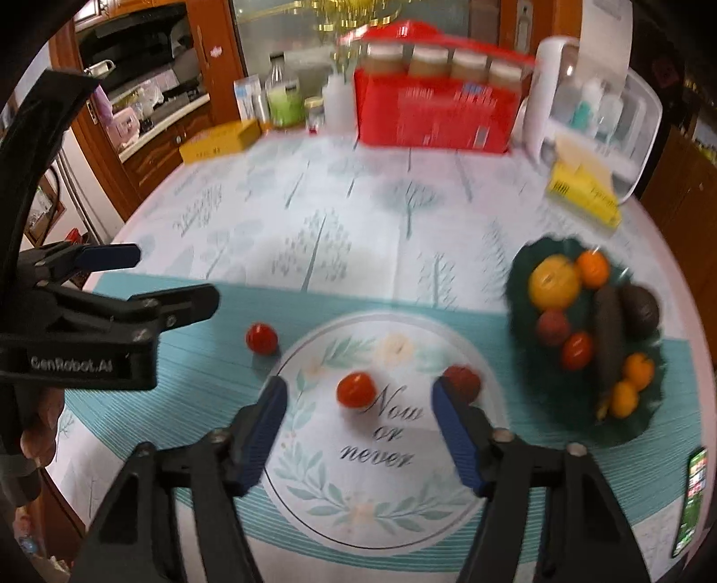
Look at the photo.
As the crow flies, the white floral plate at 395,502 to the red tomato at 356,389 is 0.09 metres.
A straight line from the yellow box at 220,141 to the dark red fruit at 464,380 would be 0.61 metres long.
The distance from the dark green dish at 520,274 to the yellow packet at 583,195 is 0.23 metres.
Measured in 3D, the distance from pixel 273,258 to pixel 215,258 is 0.08 metres.
